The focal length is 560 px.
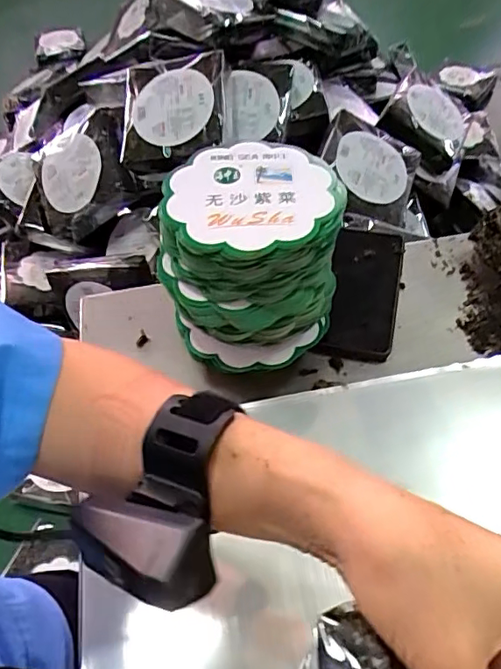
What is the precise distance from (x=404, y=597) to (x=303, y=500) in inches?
1.96

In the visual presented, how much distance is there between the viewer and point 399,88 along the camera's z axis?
3.758 feet

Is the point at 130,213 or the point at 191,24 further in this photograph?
the point at 130,213

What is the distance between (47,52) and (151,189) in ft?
3.975

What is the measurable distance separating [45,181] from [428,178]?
76.5cm

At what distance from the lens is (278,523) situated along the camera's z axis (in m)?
0.240

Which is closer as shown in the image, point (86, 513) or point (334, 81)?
point (86, 513)

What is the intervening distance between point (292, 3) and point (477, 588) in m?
1.148

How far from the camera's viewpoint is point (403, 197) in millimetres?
1014

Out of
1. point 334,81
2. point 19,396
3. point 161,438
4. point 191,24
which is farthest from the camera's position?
point 334,81

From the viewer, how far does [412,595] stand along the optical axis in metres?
0.200

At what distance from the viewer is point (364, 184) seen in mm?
1017

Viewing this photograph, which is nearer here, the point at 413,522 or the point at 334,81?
the point at 413,522

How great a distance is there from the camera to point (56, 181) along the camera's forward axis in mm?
1057

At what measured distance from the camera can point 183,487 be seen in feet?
0.826

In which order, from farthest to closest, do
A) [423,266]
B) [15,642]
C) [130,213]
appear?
[130,213]
[423,266]
[15,642]

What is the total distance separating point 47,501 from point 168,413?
0.877m

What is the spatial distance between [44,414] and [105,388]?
0.035 metres

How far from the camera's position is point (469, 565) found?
0.200 metres

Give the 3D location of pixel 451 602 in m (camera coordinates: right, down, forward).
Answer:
(0.071, 0.095, 0.197)

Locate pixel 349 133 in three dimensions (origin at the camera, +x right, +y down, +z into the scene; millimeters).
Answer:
(174, -355, 980)

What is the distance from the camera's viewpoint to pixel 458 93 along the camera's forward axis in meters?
1.712

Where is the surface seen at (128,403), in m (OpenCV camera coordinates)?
(-0.061, 0.035, 0.279)
